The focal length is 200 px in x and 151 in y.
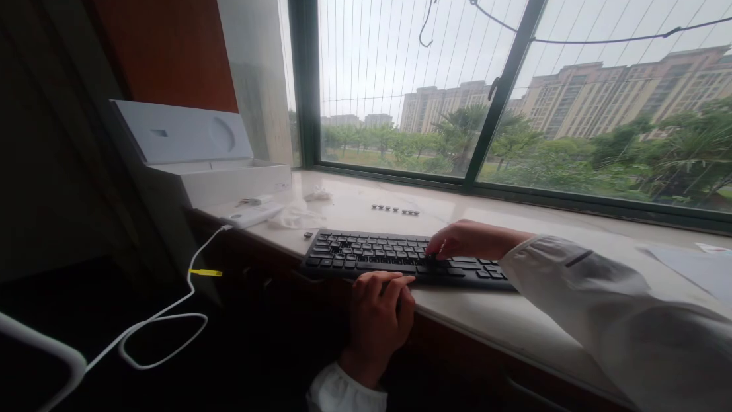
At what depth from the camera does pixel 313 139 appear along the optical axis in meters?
1.243

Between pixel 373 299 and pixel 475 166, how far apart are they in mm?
786

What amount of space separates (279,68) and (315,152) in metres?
1.265

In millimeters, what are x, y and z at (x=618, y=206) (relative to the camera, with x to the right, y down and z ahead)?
(820, 0, 670)

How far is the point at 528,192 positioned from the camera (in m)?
0.762

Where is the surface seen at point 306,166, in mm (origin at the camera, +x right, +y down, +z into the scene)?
(-386, -341, 1329)

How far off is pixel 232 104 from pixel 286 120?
135.6 centimetres

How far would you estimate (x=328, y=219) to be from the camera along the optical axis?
1.760ft

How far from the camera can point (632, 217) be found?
0.673 meters

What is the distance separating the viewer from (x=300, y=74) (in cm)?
106.9

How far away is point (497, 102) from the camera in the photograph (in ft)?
2.309

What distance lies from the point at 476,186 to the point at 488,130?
0.276 metres

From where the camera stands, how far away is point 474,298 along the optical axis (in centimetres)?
28.5

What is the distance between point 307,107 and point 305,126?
0.126 m

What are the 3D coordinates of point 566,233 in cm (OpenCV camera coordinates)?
(57.8, 10.4, 59.2)

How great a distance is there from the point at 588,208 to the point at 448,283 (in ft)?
2.625

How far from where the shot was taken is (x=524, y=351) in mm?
216

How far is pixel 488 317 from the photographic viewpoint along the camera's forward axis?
0.823 feet
